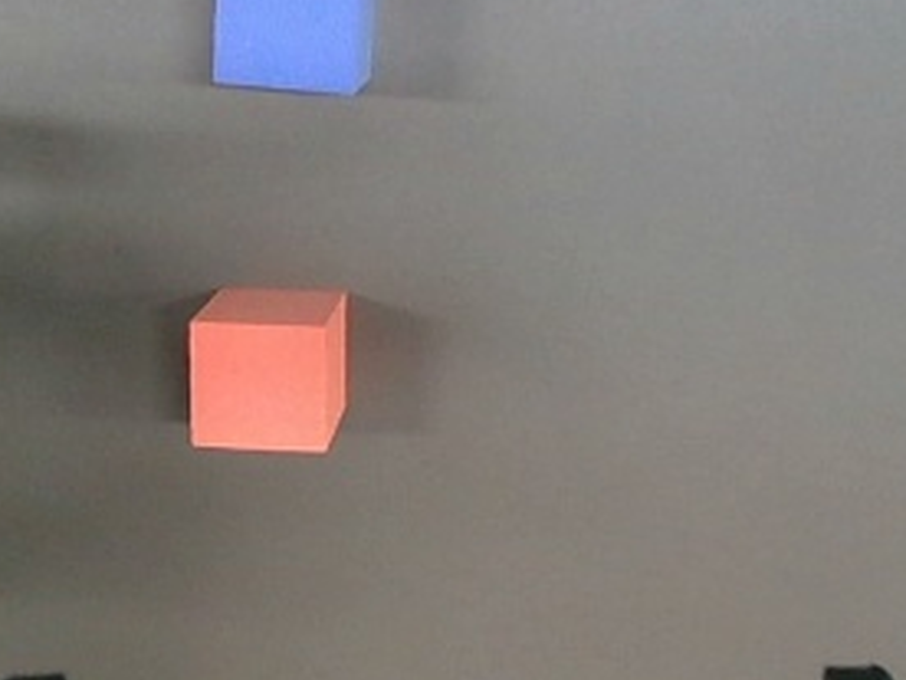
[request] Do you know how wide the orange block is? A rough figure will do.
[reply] 3 in.
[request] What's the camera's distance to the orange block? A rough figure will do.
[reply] 23 in.
